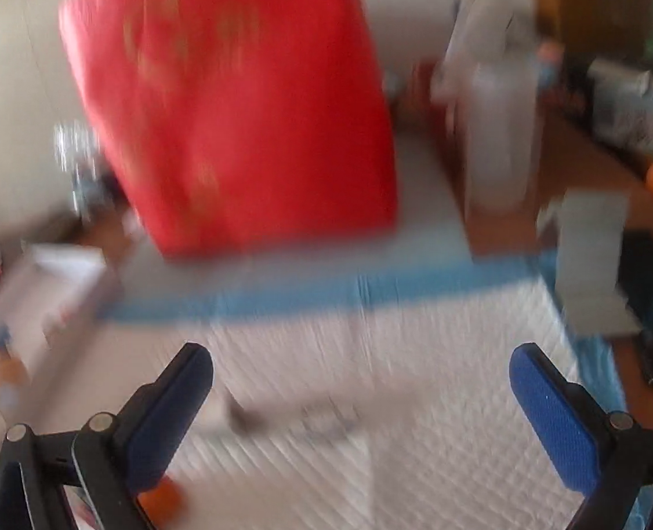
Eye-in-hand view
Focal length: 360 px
1. If you stretched a string from pixel [421, 8] straight to pixel [139, 306], how long would it be in cm? No need to be exact. Digits only.
67
2. From the camera, how far is pixel [463, 464] in cm? No need to be exact. Digits only.
16
3. How far off is pixel [209, 206] from whoever took this picture in cm? No need to be exact. Digits only.
30
